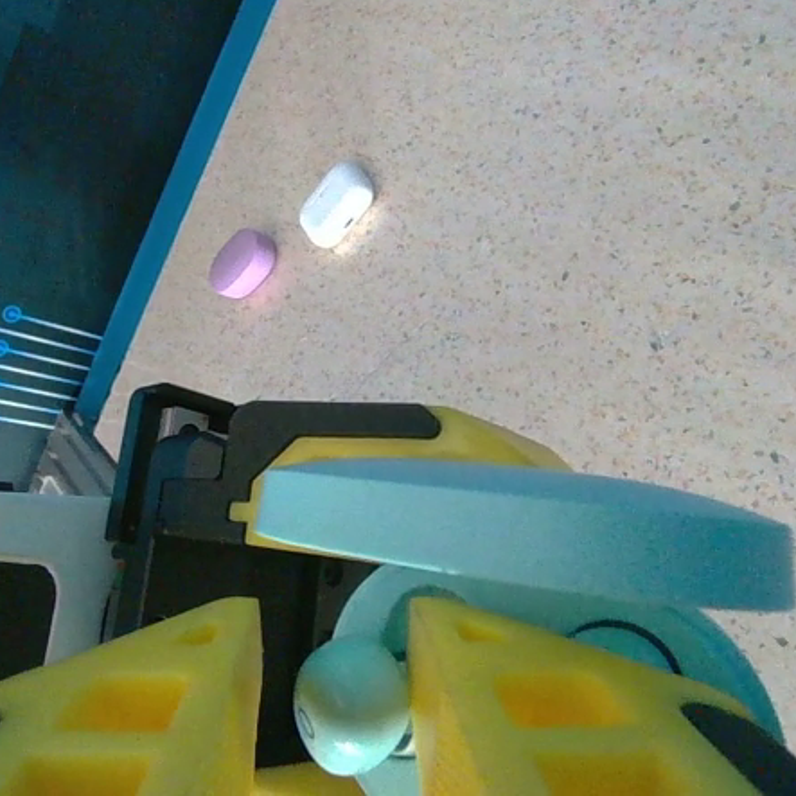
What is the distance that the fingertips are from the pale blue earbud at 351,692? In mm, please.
8
